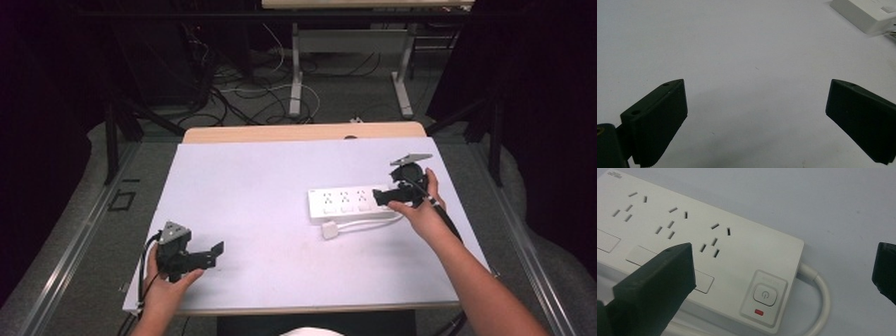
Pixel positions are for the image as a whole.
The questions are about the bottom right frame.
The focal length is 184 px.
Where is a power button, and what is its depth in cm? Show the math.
Position in the image: (764, 295)
Endpoints: (754, 290), (775, 299)
Apparent size = sqrt((775 - 754)^2 + (299 - 290)^2) = 23 px
Real size ≈ 1.8 cm
Distance from the camera = focal length * real size / apparent size = 184 * 1.8 / 23 = 14.4 cm
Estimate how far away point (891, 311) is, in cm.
17.4
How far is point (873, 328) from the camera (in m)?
0.165
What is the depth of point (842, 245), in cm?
20.0
